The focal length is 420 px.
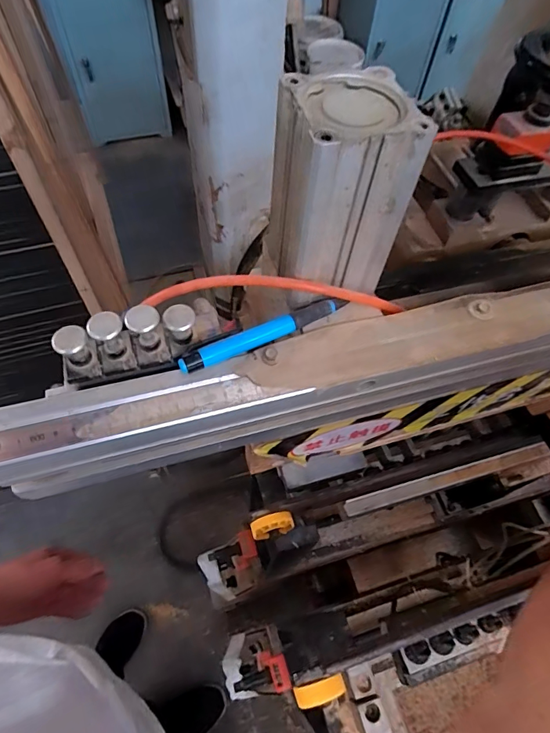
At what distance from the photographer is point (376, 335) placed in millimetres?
288

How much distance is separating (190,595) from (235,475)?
39.2 centimetres

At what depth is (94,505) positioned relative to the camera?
1.432 m

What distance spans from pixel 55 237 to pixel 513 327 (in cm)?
53.9

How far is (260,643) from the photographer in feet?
3.324

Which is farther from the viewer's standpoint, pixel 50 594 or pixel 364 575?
pixel 364 575

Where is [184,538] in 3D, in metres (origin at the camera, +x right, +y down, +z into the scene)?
(-0.300, 0.572, 1.413)

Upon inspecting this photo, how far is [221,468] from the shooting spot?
149.7cm

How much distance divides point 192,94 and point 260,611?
1323 mm

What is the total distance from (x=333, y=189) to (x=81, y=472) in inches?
9.39

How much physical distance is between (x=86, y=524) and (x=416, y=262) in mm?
1322

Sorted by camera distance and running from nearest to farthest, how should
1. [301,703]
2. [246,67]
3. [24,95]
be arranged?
[301,703], [24,95], [246,67]

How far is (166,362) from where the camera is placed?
0.268 meters

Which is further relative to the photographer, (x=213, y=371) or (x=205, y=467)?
(x=205, y=467)

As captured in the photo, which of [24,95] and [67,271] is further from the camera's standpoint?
[67,271]

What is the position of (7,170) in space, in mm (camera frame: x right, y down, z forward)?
(-293, -215, 464)

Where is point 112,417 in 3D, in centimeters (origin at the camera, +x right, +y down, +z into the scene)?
(-9.7, 3.0, 25.4)

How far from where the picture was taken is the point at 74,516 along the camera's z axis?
1414mm

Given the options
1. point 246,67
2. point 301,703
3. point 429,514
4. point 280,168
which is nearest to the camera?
point 280,168

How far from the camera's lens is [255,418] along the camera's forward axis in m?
0.293

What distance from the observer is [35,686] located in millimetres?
308

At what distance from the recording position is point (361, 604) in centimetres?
85.5

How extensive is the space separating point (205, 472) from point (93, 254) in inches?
40.44
